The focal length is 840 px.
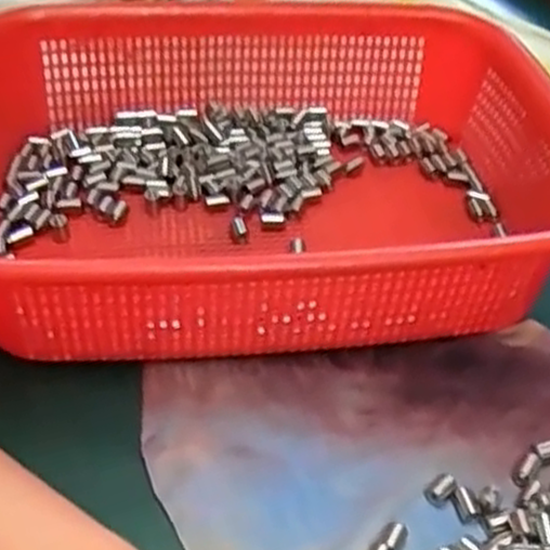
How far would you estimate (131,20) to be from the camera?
0.438 metres

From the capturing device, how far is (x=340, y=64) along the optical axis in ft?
1.546

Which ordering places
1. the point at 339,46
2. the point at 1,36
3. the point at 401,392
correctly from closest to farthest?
the point at 401,392
the point at 1,36
the point at 339,46

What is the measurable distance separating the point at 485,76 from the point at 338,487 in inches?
9.66

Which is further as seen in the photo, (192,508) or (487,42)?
(487,42)

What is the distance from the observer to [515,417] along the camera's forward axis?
343mm

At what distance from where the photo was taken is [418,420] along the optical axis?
13.37 inches

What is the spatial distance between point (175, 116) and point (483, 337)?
8.29 inches

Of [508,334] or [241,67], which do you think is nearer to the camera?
[508,334]

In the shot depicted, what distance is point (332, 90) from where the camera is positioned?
482 millimetres

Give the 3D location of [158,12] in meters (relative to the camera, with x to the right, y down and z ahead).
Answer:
(-0.061, -0.139, 0.442)

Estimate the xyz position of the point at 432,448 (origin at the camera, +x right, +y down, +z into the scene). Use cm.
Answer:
(6.2, 6.8, 32.9)

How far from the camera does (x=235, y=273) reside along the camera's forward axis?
29.6 cm

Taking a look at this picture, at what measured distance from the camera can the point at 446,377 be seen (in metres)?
0.354

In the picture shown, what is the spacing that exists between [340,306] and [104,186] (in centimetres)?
15.5

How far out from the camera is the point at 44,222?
1.306 ft

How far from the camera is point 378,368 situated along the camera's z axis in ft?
1.158

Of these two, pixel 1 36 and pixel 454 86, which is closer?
pixel 1 36

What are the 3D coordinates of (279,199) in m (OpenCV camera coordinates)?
(0.003, -0.038, 0.419)

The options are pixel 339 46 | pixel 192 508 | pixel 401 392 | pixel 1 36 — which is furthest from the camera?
pixel 339 46

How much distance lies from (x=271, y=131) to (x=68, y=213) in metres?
0.125

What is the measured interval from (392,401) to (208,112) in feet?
0.698

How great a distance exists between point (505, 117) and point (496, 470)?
7.92 inches
